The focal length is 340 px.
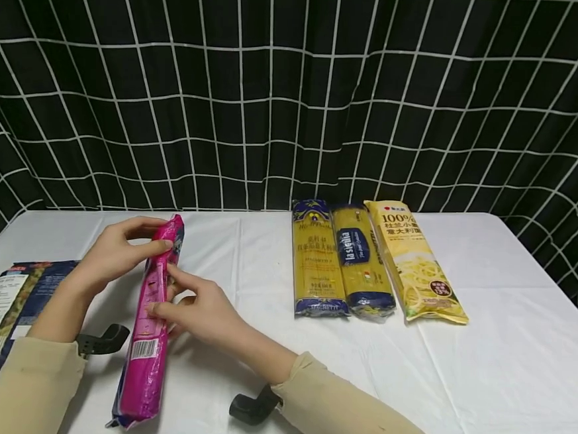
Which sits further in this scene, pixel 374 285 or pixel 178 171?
pixel 178 171

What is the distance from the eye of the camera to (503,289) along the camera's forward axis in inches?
23.22

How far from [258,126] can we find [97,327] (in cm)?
43.7

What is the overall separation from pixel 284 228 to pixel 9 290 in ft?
1.496

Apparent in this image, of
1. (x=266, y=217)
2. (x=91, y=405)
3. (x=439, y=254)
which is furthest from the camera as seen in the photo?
(x=266, y=217)

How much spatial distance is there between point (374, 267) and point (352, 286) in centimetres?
5.3

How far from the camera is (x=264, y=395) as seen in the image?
381 millimetres

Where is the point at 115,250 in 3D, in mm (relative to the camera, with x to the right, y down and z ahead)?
(-215, 46, 415)

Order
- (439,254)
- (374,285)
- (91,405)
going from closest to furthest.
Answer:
(91,405) → (374,285) → (439,254)

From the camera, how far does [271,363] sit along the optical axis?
1.215 ft

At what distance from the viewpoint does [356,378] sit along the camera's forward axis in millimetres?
462

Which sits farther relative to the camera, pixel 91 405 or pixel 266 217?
pixel 266 217

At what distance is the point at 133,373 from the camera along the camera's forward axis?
1.253 ft

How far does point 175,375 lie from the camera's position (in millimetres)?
448

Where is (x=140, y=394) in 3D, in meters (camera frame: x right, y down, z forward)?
(-0.161, 0.213, 0.359)

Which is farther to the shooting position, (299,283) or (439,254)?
(439,254)

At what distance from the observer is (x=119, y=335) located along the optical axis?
413mm

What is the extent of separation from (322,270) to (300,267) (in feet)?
0.124

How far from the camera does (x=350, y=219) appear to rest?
674 mm

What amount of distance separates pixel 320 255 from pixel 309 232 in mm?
58

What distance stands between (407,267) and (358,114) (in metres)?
0.303

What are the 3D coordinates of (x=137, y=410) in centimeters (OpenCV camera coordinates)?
(-16.1, 22.7, 35.1)

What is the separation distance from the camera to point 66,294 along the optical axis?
37.3 centimetres
